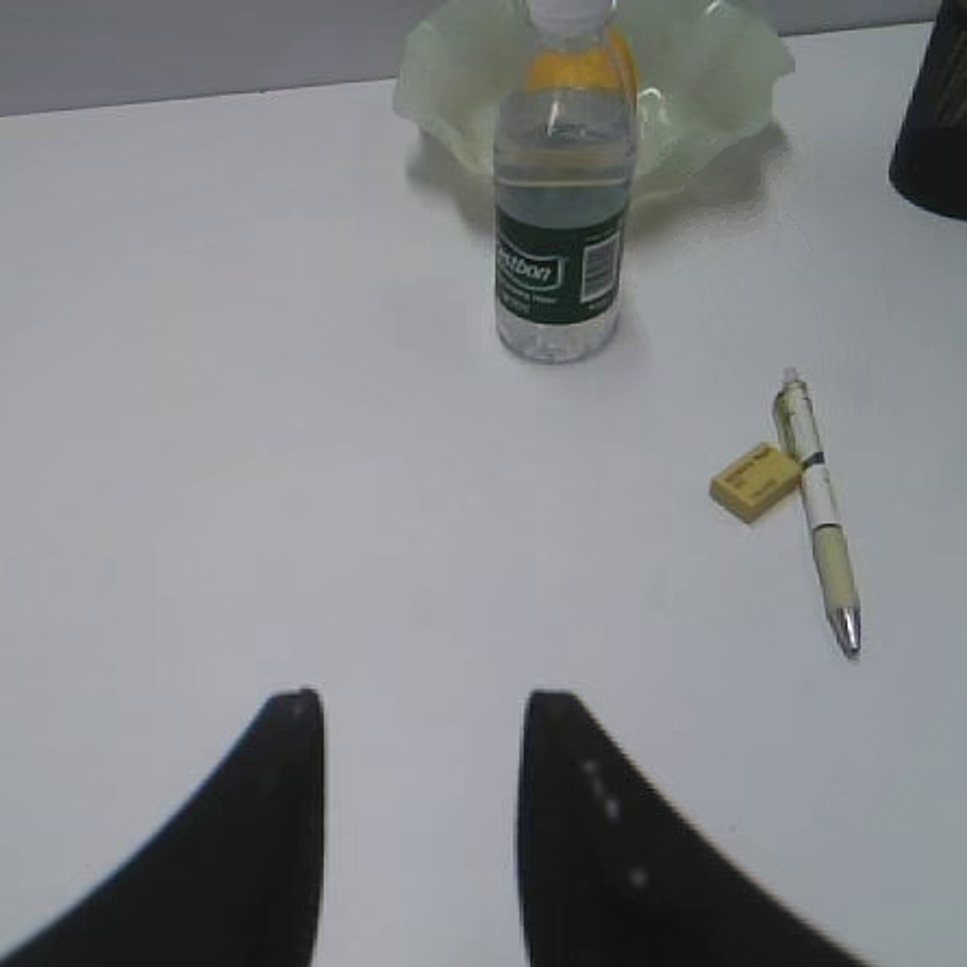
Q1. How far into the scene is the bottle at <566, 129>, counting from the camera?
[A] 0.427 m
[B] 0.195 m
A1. [A] 0.427 m

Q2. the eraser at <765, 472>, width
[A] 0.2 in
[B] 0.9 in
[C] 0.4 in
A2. [B] 0.9 in

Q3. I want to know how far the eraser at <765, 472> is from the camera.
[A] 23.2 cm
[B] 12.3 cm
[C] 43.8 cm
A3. [C] 43.8 cm

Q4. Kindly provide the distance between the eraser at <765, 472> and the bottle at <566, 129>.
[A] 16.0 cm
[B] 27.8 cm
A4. [A] 16.0 cm

